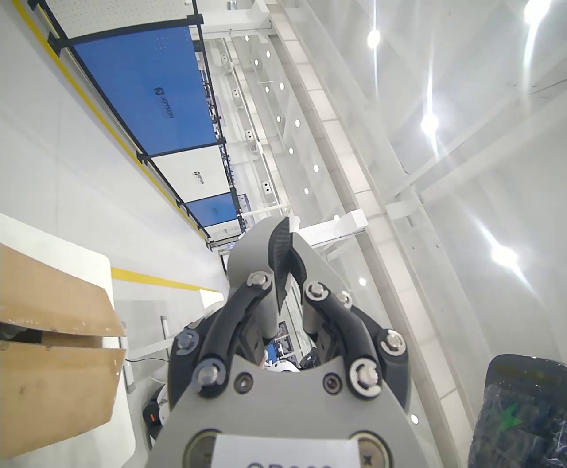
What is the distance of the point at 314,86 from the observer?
9368 millimetres

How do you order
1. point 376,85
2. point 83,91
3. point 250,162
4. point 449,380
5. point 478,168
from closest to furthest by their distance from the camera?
point 83,91
point 478,168
point 449,380
point 376,85
point 250,162

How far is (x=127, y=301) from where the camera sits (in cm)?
169.4

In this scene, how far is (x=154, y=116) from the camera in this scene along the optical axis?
2.299 m

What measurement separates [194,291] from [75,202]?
254.7 cm

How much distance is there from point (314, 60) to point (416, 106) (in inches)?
224.02

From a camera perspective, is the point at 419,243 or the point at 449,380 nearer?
the point at 449,380

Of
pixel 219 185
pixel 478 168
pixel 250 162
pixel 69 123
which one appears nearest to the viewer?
pixel 69 123

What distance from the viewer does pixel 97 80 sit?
1772 mm

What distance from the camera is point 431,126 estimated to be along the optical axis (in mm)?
6704

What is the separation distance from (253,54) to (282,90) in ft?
8.603

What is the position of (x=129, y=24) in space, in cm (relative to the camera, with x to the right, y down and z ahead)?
(-126.7, -164.4, 148.7)

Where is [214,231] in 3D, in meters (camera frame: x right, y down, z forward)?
(-2.125, -0.067, 5.924)

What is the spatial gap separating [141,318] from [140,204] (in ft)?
4.404

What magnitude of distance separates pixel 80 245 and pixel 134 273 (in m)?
0.673

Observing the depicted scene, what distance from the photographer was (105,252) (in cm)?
158.6

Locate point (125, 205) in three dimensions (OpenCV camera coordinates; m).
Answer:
(-1.677, -0.290, 2.090)

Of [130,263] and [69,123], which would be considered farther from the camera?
[130,263]

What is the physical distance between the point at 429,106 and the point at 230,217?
23.252ft

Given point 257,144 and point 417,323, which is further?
point 257,144

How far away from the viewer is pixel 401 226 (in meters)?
8.584

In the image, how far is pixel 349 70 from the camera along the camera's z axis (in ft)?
27.247

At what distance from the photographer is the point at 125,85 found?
1901 millimetres
